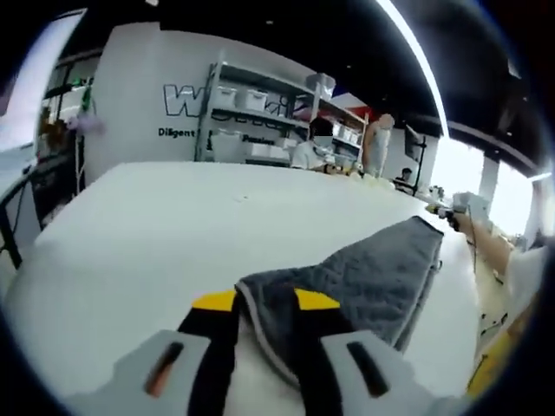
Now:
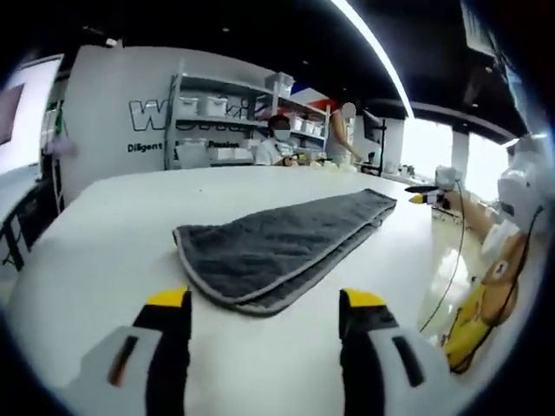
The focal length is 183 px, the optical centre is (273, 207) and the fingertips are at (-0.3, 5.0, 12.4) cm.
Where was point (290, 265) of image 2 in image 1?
[387, 337]
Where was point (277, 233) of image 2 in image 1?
[362, 284]
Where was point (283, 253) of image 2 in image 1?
[378, 317]
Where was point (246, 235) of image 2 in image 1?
[333, 289]
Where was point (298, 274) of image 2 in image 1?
[393, 346]
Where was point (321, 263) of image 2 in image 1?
[407, 325]
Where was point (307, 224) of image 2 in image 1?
[385, 269]
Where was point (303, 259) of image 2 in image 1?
[397, 324]
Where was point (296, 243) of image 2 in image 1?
[385, 301]
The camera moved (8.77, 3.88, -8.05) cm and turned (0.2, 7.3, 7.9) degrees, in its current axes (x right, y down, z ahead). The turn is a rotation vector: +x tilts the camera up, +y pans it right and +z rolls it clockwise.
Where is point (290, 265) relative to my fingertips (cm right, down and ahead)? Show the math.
In image 1: (387, 337)
Lens distortion: too large to triangulate
Depth: about 20.7 cm
Right of the camera: about 2.0 cm
Down from the camera: about 6.8 cm
Offset = (right, down, depth) - fingertips = (2.0, 6.8, 20.7) - (-0.3, 5.0, 12.4) = (2.3, 1.8, 8.3) cm
Between the fingers? no
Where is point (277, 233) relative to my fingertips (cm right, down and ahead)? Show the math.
In image 1: (362, 284)
Lens distortion: too large to triangulate
Depth: about 27.2 cm
Right of the camera = (x - centre x) * depth / focal length = (277 - 273) * 27.2 / 183 = 0.6 cm
Down from the camera = (y - centre y) * depth / focal length = (233 - 207) * 27.2 / 183 = 3.9 cm
Offset = (right, down, depth) - fingertips = (0.6, 3.9, 27.2) - (-0.3, 5.0, 12.4) = (0.9, -1.1, 14.8) cm
Between the fingers? no
